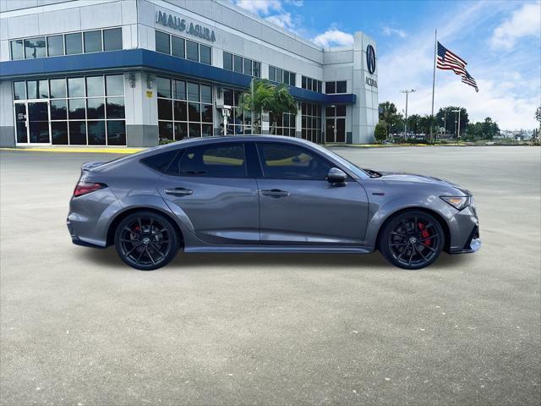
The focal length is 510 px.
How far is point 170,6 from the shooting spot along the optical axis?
1395 inches

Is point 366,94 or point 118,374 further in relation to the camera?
point 366,94

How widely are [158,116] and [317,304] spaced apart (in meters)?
32.0

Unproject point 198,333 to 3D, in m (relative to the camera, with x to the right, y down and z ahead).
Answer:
(-0.55, 1.00, 3.90)

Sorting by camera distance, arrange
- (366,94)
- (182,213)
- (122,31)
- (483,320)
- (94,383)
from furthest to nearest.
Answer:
(366,94) → (122,31) → (182,213) → (483,320) → (94,383)

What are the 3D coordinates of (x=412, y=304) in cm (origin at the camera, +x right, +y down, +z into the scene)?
(127, 91, 457)

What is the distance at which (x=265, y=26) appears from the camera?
161ft

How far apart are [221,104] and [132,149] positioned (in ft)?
35.4

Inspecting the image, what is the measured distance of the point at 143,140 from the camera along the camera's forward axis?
3344cm

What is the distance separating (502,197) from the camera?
12.1 meters

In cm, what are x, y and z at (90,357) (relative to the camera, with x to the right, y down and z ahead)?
(-124, 106, 350)

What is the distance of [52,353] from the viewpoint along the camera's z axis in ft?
11.6

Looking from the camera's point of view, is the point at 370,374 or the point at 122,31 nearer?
the point at 370,374

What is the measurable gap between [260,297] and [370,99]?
6441cm

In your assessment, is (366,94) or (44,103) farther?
(366,94)

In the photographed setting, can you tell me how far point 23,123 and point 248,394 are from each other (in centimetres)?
4059

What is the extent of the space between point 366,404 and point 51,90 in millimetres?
38405

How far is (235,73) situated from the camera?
40.9m

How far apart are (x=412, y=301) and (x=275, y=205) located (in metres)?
1.83

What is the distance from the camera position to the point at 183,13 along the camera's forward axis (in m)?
36.8

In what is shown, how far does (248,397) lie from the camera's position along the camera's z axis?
2938 millimetres

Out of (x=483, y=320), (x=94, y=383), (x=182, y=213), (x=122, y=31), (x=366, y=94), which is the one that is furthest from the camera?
(x=366, y=94)

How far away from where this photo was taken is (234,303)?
462cm
